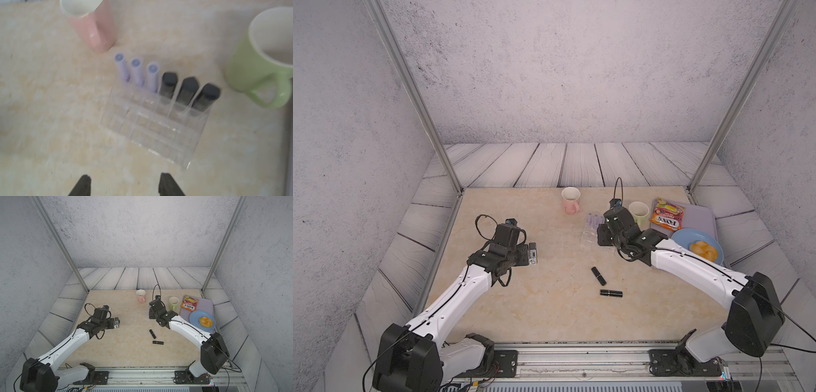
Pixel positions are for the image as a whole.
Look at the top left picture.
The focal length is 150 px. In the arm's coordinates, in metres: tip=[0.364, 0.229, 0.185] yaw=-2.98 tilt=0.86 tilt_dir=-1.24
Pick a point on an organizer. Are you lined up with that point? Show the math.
Organizer: pixel (156, 133)
Spot straight below the gripper: (145, 164)
Error right in the picture: about 0.022 m
Error up in the picture: about 0.045 m
Picture right, in the arm's axes = (cos(yaw), sin(yaw)) = (cos(-2.98), sin(-2.98)) = (-0.987, -0.161)
Picture up, in the arm's axes = (-sin(yaw), cos(yaw)) = (0.161, -0.987)
Move = error right * picture right + error up * picture up = 0.022 * (-0.987, -0.161) + 0.045 * (0.161, -0.987) = (-0.014, -0.048) m
Goal = tip + move = (0.364, 0.229) + (-0.014, -0.048) = (0.350, 0.181) m
Length of the move = sqrt((-0.014)^2 + (-0.048)^2) = 0.050 m
Lined up (within 0.02 m)? 0.050 >= 0.02, so no
